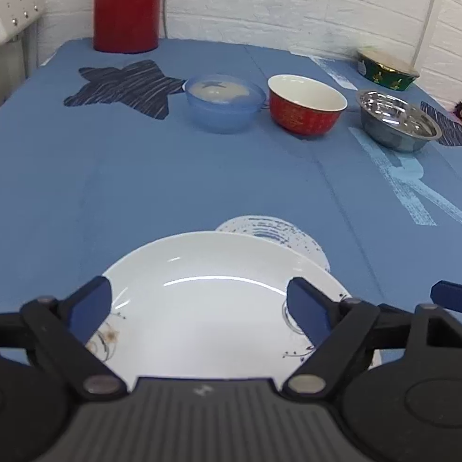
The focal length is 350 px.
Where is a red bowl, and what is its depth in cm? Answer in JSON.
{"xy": [318, 111], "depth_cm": 39.4}
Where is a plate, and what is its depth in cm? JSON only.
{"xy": [199, 308], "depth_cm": 21.9}
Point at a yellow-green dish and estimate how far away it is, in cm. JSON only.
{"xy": [376, 64], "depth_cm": 67.1}
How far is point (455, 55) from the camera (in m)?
0.780
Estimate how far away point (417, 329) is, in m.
0.074
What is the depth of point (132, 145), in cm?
38.6
